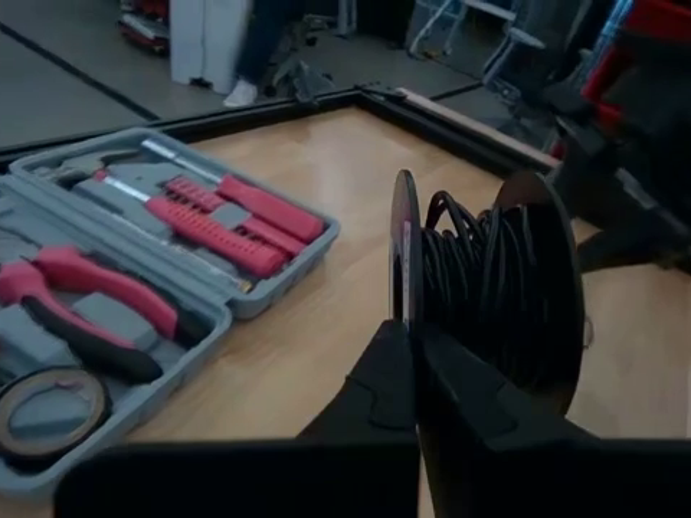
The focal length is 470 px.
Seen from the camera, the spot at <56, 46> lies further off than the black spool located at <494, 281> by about 253 cm.
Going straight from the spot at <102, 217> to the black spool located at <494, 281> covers 27 cm.
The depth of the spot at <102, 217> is 30 cm.
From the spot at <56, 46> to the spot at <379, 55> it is 229 cm.
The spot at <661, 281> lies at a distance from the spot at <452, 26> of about 452 cm.
